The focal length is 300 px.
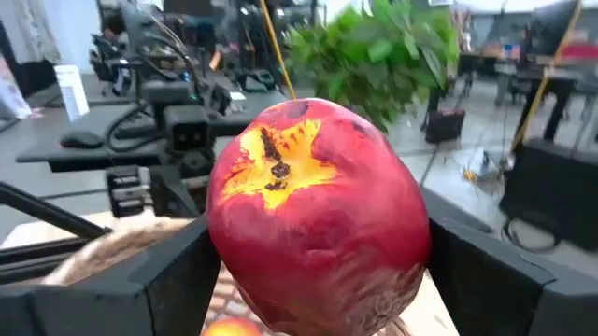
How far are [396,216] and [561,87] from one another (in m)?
3.251

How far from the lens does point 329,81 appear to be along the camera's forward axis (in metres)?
0.439

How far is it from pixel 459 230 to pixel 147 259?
0.084m

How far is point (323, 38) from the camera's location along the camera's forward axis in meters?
0.421

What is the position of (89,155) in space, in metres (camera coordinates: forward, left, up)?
(0.788, 0.548, 0.039)

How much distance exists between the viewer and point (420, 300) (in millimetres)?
473

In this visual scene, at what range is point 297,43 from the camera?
447mm

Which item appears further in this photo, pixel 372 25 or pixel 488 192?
pixel 488 192

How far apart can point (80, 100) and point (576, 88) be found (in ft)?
13.573

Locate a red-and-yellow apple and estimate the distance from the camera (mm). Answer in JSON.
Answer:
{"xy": [318, 215], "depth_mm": 74}

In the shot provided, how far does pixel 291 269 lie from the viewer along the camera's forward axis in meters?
0.075

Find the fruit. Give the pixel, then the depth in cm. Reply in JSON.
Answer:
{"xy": [225, 252], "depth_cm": 8.3}

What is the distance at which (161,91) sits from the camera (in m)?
0.378

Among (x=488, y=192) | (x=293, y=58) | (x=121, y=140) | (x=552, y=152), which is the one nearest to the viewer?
(x=293, y=58)

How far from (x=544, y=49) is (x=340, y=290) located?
11.385 ft

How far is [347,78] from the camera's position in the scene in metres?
0.423

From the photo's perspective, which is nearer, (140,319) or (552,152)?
(140,319)

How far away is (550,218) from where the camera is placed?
205.5cm

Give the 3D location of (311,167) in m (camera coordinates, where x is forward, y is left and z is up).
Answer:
(0.081, -0.004, 0.001)
